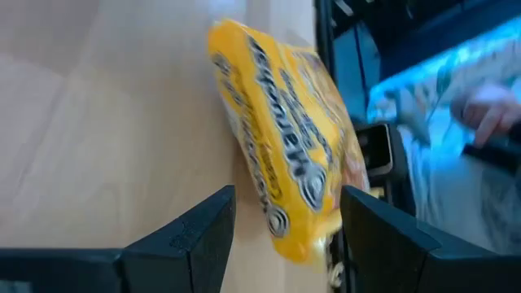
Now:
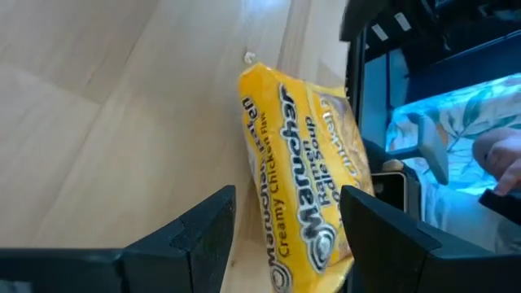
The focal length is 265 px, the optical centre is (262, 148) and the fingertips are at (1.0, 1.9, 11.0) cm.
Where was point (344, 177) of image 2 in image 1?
[328, 124]
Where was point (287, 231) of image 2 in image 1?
[276, 172]
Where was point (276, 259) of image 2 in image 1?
[270, 203]
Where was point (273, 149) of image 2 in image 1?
[251, 97]
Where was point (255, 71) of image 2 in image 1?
[221, 25]
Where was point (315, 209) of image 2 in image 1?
[302, 151]
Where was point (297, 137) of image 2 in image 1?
[273, 86]
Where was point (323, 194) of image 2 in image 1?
[308, 139]
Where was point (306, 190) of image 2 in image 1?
[290, 135]
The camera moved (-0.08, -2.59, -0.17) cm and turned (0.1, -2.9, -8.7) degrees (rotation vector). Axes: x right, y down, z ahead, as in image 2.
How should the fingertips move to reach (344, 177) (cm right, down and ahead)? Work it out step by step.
Match in image 1: (328, 124)
Lens distortion: small
Corrected for the turn = (328, 124) rotated by (-0.1, 2.9, 8.7) degrees = (345, 136)
Disparity in y = 136 - 177 = -41 px
Pixels from centre = 136 - 148 = -12 px
Depth = (focal length * move down - pixels from centre * move ahead) / disparity = (265 * (-2.59) - (-12) * (-0.17)) / (-41) = (-686.35 - 2.04) / (-41) = -688.39 / (-41) = 16.8 cm
Right of the camera = (x - centre x) * depth / focal length = (344 - 262) * 16.8 / 265 = 5.2 cm
Down from the camera = (y - centre y) * depth / focal length = (177 - 148) * 16.8 / 265 = 1.8 cm
Offset = (right, down, depth) - fingertips = (5.2, 1.8, 16.8) - (1.0, 1.9, 11.0) = (4.2, -0.1, 5.8) cm
If I closed now, would that point be between the fingertips? no
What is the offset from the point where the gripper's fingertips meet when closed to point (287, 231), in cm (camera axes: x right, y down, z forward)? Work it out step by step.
Match in image 1: (276, 172)
Lens distortion: small
Corrected for the turn = (276, 172) rotated by (-0.1, 2.9, 8.7) degrees = (286, 175)
Disparity in y = 175 - 231 = -56 px
Pixels from centre = 175 - 148 = 27 px
Depth = (focal length * move down - pixels from centre * move ahead) / disparity = (265 * (-2.59) - 27 * (-0.17)) / (-56) = (-686.35 - (-4.59)) / (-56) = -681.76 / (-56) = 12.2 cm
Right of the camera = (x - centre x) * depth / focal length = (287 - 262) * 12.2 / 265 = 1.2 cm
Down from the camera = (y - centre y) * depth / focal length = (231 - 148) * 12.2 / 265 = 3.8 cm
Offset = (right, down, depth) - fingertips = (1.2, 3.8, 12.2) - (1.0, 1.9, 11.0) = (0.2, 1.9, 1.2) cm
If I closed now, would that point be between the fingertips? no
